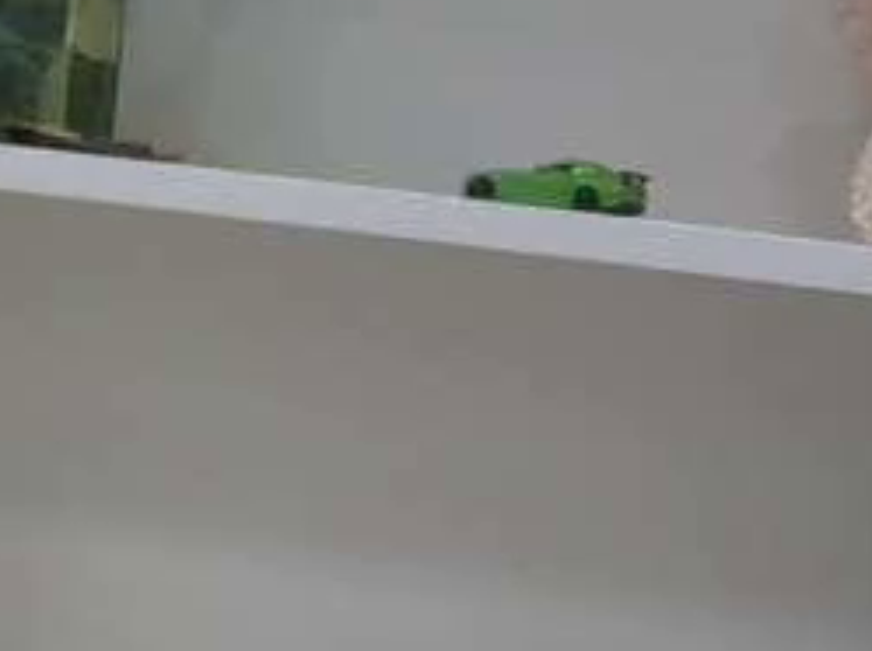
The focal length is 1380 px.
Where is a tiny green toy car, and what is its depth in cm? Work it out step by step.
Location: (569, 183)
Edges: (476, 174), (646, 193)
Size in the image = √((646 − 476)² + (193 − 174)²) = 171 px
Real size ≈ 7.8 cm
Distance from the camera = focal length × real size ÷ size in the image = 1380 × 7.8 ÷ 171 = 62.9 cm
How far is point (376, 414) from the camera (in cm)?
78.8
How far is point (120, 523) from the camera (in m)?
0.814
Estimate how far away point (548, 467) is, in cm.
77.9
